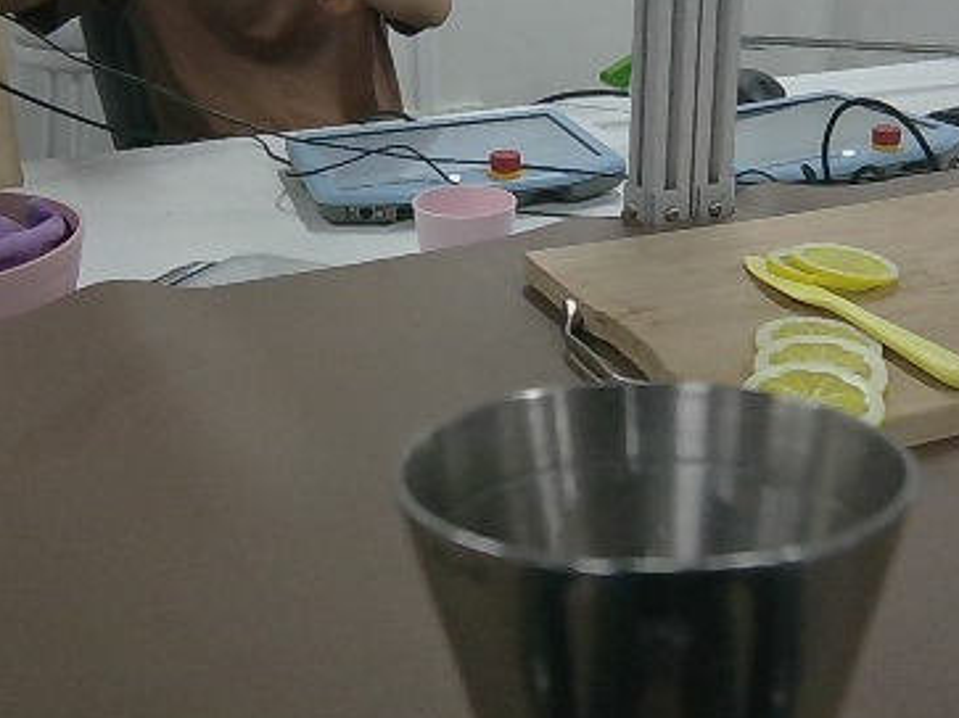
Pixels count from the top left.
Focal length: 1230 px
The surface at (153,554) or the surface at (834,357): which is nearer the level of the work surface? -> The surface at (153,554) is lower.
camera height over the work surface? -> It's 25.8 cm up.
